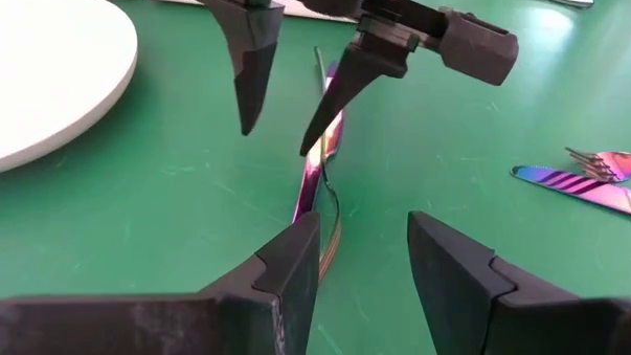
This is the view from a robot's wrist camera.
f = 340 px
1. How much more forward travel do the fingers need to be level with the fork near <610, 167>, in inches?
4.5 in
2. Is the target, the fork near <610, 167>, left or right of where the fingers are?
right
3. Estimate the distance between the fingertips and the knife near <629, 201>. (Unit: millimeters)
204 mm
